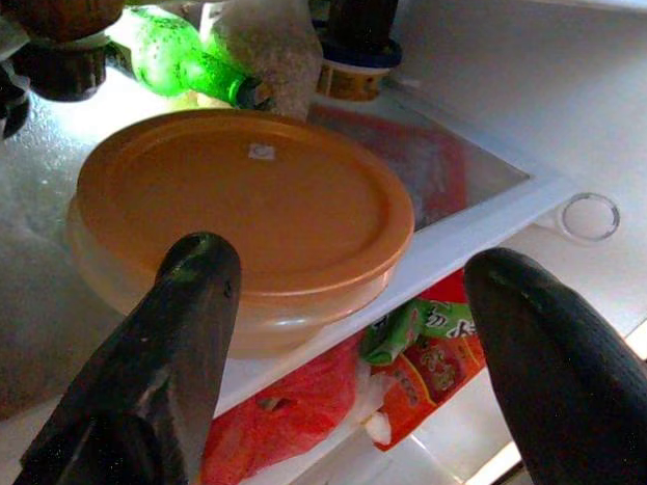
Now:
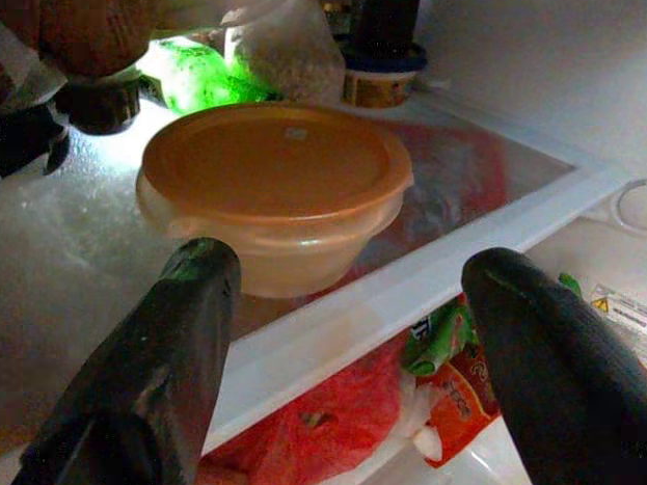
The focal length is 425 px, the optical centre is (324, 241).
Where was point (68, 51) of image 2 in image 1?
[32, 8]
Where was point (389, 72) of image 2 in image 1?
[364, 66]
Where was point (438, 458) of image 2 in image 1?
[387, 442]
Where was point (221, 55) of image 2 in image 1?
[197, 30]
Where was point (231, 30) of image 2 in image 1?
[209, 5]
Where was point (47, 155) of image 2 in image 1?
[4, 120]
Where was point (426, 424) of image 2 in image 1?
[378, 410]
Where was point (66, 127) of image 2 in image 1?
[27, 91]
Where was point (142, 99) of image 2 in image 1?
[109, 67]
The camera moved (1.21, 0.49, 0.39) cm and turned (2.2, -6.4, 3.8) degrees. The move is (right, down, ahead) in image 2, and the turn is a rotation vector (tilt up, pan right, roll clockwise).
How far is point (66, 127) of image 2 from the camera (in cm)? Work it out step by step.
Match in image 1: (27, 91)
Lens distortion: small
Without the rotation = (27, 91) rotated by (-2.2, 6.4, -3.8) degrees = (88, 135)
Disparity in x = 88 − 66 = 22 px
Pixels from centre = 88 − 324 = -236 px
Depth = (focal length × move right − pixels from centre × move ahead) / disparity = (425 × 1.21 − (-236) × 0.39) / 22 = (514.25 − (-92.04)) / 22 = 606.29 / 22 = 27.6 cm
